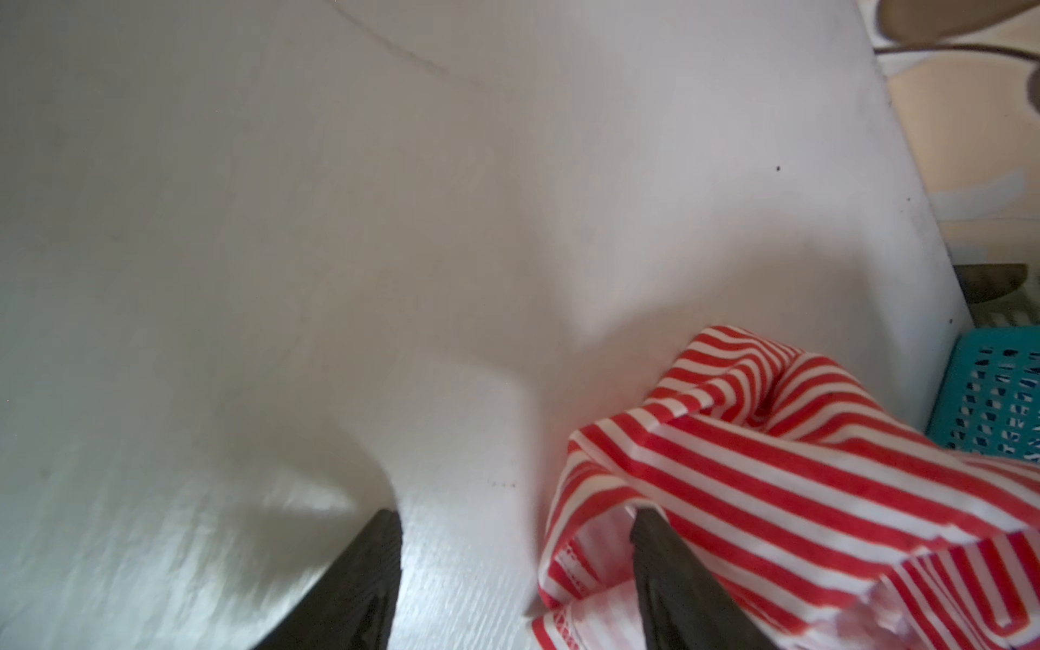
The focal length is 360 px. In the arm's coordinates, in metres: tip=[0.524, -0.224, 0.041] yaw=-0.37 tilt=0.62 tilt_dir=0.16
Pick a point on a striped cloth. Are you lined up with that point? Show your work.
Striped cloth: pixel (868, 538)
Spot straight below the gripper: (480, 492)
Offset right in the image ≈ 0.076 m
Offset up in the image ≈ 0.000 m
Image right, in the arm's axes = (cos(yaw), sin(yaw)) = (cos(-0.37), sin(-0.37)) = (0.932, -0.362)
Image up, in the arm's axes = (-sin(yaw), cos(yaw)) = (0.362, 0.932)
Move = offset right × image right + offset up × image up = 0.076 × (0.932, -0.362) + 0.000 × (0.362, 0.932) = (0.071, -0.028) m
New position = tip + move = (0.524, -0.224) + (0.071, -0.028) = (0.595, -0.252) m
Length of the move = √(0.071² + (-0.028)²) = 0.076 m
Lined up (within 0.02 m)? 0.076 ≥ 0.02, so no
